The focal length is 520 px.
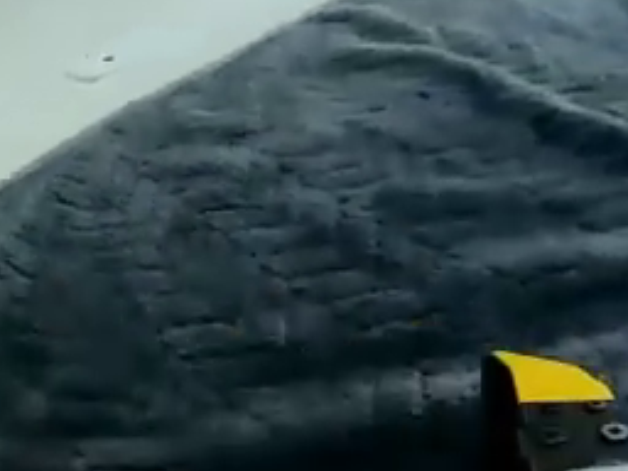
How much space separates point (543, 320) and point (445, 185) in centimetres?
7.9

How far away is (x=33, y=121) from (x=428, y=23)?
293 mm

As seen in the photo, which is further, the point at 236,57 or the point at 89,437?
the point at 236,57

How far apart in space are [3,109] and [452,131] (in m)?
0.33

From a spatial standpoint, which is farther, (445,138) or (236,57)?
(236,57)

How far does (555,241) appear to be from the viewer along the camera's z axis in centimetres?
19.0

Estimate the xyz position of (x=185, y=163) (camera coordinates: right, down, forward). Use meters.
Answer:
(-0.064, -0.036, 0.251)

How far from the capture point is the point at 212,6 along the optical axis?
45.0 cm

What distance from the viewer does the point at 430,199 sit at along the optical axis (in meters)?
0.22

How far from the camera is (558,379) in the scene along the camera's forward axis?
0.344ft

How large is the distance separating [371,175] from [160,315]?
0.11 metres

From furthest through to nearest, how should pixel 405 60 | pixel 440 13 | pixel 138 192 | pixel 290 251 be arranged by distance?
pixel 440 13
pixel 405 60
pixel 138 192
pixel 290 251

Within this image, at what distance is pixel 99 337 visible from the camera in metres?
0.17

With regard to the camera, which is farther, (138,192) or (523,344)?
(138,192)

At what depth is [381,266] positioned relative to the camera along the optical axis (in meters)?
0.19

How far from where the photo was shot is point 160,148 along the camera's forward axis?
0.866 ft

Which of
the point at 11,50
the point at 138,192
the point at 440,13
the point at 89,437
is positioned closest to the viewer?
the point at 89,437

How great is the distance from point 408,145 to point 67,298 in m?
0.17

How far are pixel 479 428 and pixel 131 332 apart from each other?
0.399 ft

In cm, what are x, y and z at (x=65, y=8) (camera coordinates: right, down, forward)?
(-29.9, -27.6, 54.0)

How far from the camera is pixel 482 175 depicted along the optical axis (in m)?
0.22

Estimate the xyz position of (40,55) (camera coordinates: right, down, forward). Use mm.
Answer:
(-257, -169, 424)

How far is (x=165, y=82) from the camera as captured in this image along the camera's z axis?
336 millimetres
